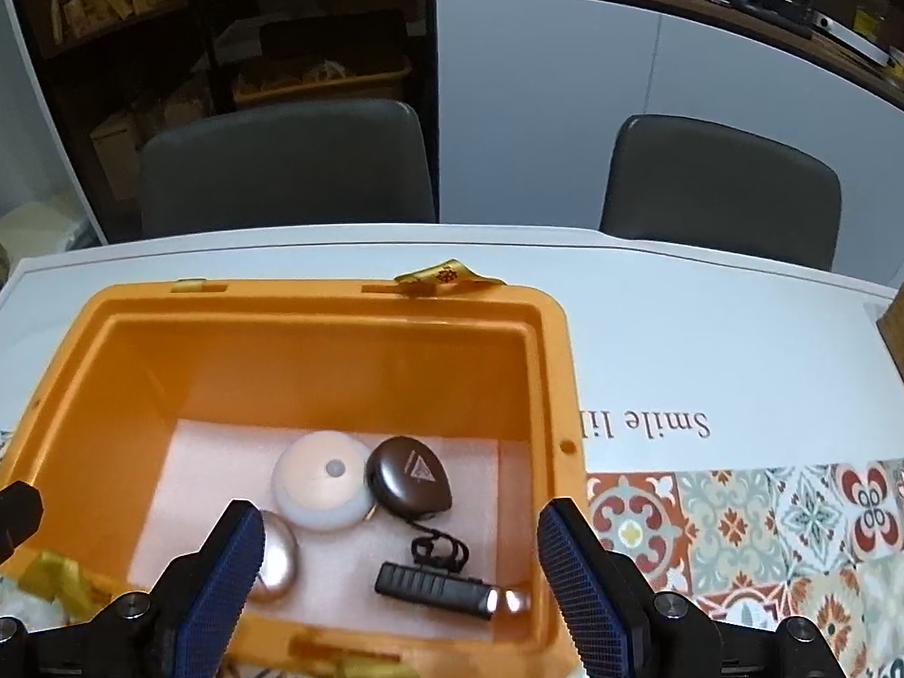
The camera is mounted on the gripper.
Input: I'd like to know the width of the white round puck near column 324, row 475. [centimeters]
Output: 6.3 centimeters
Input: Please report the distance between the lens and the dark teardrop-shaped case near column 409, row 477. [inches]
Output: 11.6 inches
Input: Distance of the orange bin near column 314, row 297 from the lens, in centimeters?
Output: 26.0 centimeters
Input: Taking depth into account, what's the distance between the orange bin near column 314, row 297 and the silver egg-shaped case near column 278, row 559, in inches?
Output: 6.2 inches
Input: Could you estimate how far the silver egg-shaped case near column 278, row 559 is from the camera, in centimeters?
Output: 27.9 centimeters
